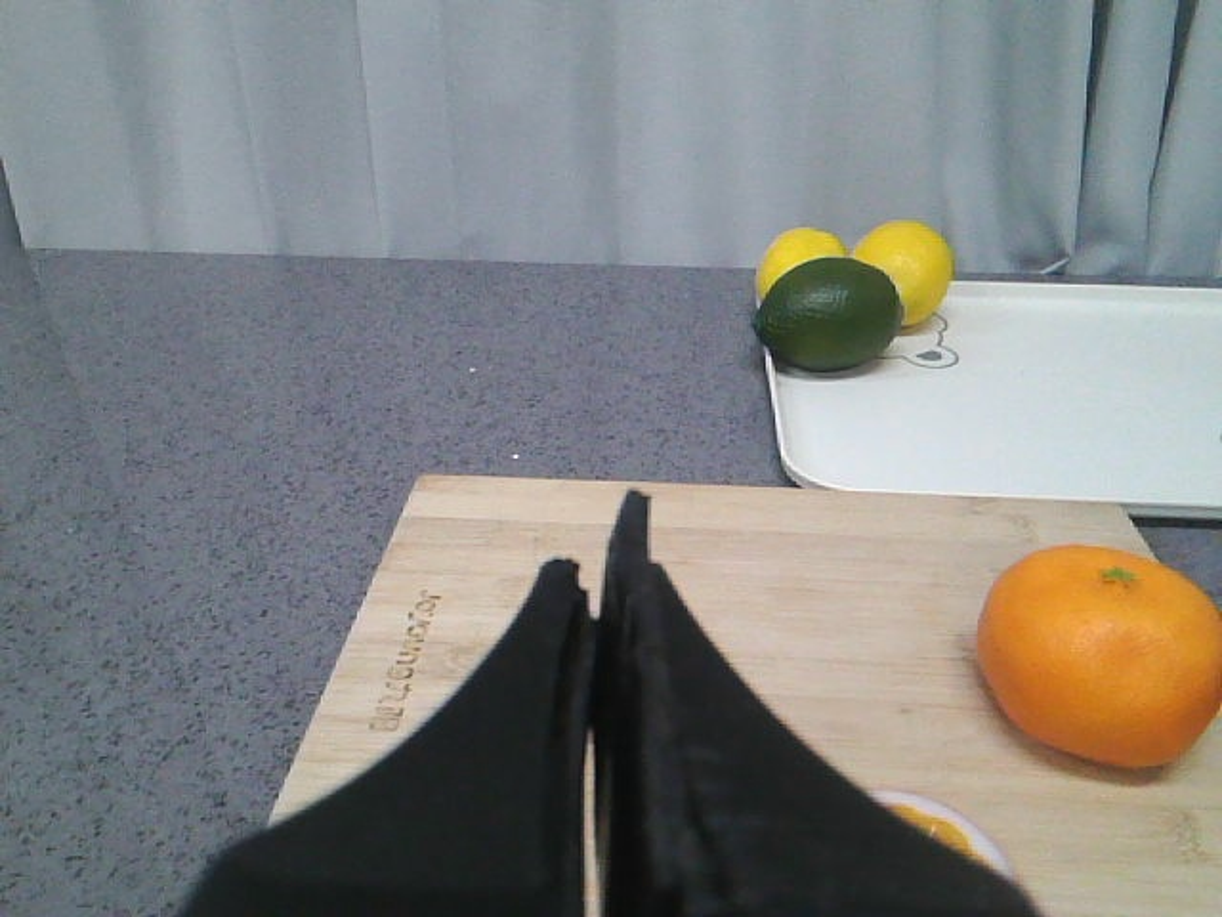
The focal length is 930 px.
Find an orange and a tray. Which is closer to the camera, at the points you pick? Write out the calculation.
Orange: at (1096, 639), depth ≈ 29.1 cm
Tray: at (1037, 390), depth ≈ 55.2 cm
Depths: 29.1 < 55.2
Answer: orange
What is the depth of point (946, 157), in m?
0.677
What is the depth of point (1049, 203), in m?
0.687
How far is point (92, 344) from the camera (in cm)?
60.7
